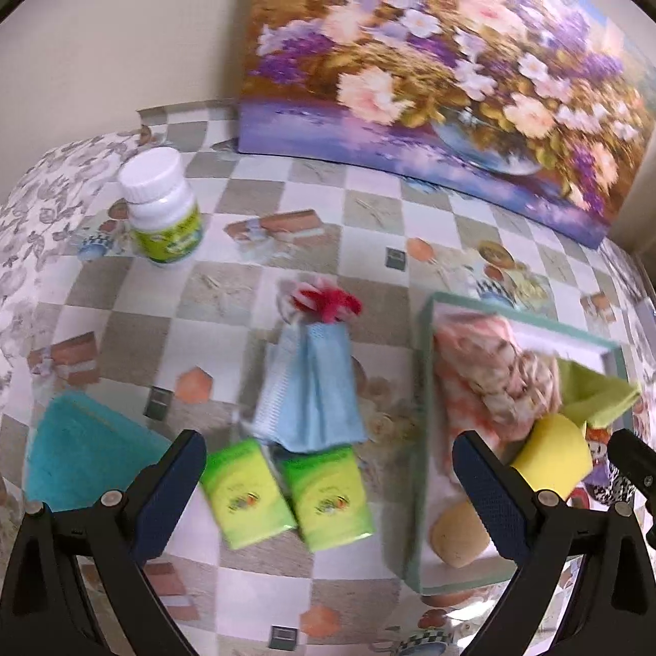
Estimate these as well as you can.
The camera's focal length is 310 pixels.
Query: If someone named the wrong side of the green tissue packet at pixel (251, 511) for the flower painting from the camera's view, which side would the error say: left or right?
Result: Left.
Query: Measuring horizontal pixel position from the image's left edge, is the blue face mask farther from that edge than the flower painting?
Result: No.
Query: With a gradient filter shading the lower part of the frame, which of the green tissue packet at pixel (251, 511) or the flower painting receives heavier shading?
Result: The green tissue packet.
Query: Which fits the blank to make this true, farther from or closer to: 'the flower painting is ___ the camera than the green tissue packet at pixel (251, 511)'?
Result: Farther from.
